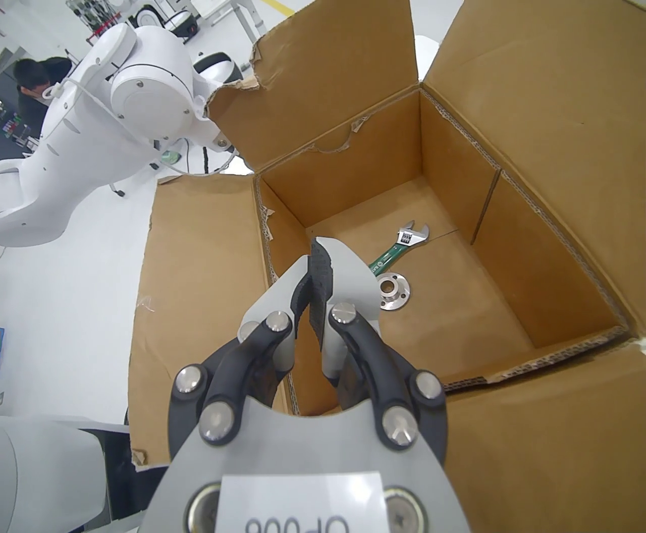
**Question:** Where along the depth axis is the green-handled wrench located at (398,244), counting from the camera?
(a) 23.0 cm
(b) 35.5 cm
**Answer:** b

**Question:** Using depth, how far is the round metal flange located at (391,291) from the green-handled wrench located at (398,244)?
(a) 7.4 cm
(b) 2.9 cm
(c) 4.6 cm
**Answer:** a

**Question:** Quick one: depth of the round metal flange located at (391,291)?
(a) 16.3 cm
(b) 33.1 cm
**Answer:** b

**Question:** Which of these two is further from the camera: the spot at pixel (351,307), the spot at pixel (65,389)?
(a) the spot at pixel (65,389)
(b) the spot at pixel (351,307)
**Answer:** a

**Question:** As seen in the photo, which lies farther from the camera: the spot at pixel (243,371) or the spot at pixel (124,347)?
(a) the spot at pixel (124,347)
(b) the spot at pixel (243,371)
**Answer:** a

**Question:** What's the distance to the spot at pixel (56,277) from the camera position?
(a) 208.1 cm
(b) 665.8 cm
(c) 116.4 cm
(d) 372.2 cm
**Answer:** a

